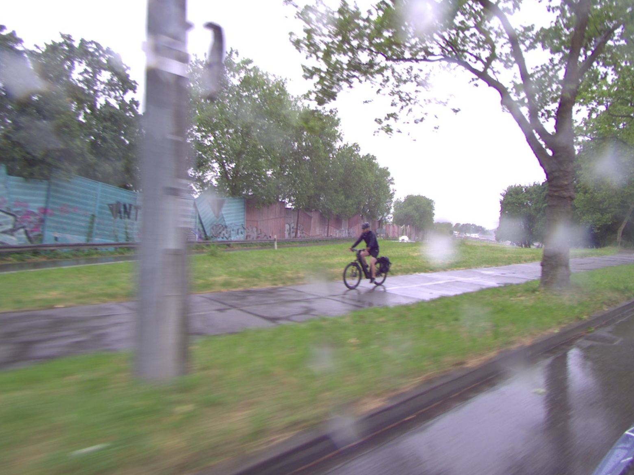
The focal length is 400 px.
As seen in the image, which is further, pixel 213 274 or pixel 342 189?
pixel 342 189

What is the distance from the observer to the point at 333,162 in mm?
58554

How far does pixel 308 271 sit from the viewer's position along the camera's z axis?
47.2ft

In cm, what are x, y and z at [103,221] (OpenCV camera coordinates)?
(-1363, -101, 2569)

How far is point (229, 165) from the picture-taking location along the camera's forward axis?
4363 centimetres

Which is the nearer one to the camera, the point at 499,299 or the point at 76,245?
the point at 499,299

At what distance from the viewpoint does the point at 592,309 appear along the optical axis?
291 inches

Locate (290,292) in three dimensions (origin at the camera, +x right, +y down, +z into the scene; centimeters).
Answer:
(-64, 130, 986)

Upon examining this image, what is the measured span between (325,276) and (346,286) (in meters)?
1.88

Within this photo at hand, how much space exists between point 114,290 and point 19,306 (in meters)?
2.23

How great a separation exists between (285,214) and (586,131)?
34364 millimetres

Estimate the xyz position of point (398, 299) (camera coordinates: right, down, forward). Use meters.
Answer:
(1.93, 1.42, 9.61)

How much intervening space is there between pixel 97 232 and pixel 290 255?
12224mm

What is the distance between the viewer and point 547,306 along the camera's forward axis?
7477 millimetres

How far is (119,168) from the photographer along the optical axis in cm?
3116

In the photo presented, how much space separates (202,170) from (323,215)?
2898cm

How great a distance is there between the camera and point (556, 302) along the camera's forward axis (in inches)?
319

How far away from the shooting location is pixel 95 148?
28.1 meters

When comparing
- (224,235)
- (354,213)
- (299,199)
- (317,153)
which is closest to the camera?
(224,235)

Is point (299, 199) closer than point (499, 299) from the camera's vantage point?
No

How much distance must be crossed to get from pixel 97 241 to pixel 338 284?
1984cm

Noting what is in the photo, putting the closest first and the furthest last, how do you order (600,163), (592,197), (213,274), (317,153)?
(213,274) < (600,163) < (317,153) < (592,197)

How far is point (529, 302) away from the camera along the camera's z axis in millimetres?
8558
